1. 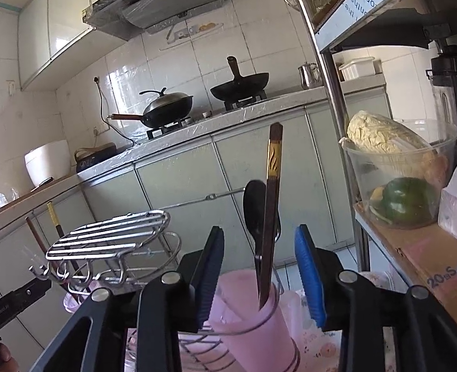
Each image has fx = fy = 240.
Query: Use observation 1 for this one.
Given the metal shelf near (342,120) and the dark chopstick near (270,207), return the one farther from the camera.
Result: metal shelf
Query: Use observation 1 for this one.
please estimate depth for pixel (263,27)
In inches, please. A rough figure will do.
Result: 50
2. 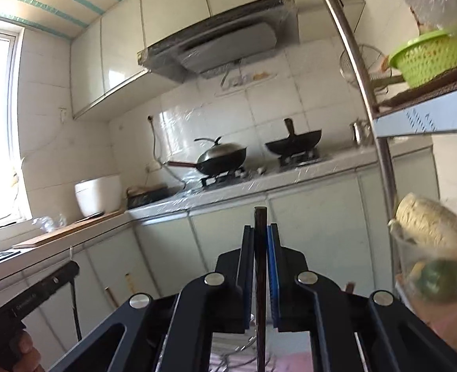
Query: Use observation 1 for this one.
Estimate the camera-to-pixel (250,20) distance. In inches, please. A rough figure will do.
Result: 50
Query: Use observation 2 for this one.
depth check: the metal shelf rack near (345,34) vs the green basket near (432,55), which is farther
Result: metal shelf rack
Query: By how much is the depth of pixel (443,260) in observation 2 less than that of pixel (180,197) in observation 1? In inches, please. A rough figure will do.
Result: 30
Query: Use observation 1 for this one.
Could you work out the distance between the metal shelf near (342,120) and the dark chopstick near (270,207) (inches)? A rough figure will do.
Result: 16
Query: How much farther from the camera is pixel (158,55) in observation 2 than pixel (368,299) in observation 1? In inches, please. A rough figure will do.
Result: 43
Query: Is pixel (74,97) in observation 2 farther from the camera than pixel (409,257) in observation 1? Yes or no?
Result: yes
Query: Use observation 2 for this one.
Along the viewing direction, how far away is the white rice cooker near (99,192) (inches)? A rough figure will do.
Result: 51
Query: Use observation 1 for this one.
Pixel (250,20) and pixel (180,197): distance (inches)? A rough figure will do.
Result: 45
